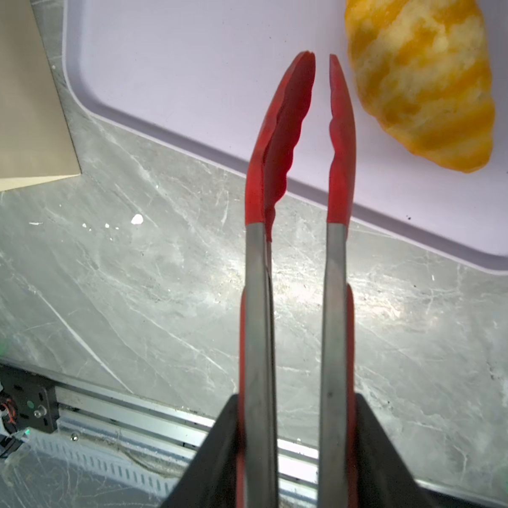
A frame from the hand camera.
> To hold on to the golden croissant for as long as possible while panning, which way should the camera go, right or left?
right
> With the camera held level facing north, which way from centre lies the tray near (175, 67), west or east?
west
